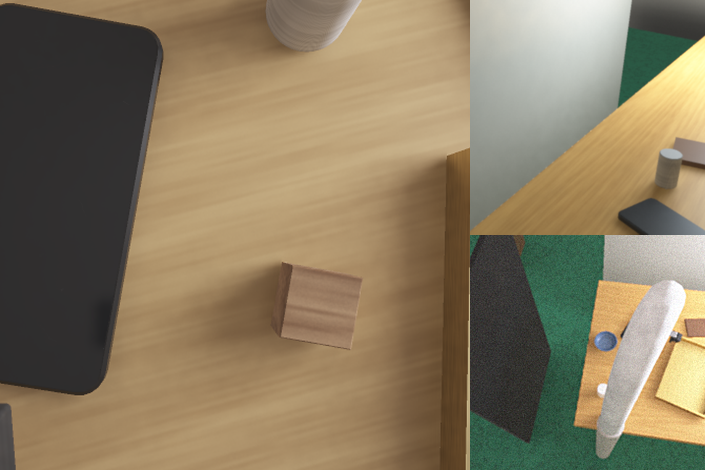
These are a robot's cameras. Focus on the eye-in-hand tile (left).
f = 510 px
Which is nearer to us in this shot, the point at (426, 423) or the block at (316, 305)?
block at (316, 305)
Estimate the camera's range to the phone at (44, 199). Measure in cm. Number only.
19.4
Report the depth value at the point at (43, 267). Measure in cm. Number only.
19.3
What's the distance from my viewpoint to the point at (30, 428) in cm? Number only.
20.1
How far does the point at (219, 380) lie from the point of view of this shot in cm? Number only.
20.5
The point at (227, 113) is how far from the camera in cm? Number only.
20.6
At what distance from the camera does the point at (304, 440) appear in cm? Number only.
20.6
Has the point at (194, 329) got more than 9.3cm of space between it and the camera?
Yes.
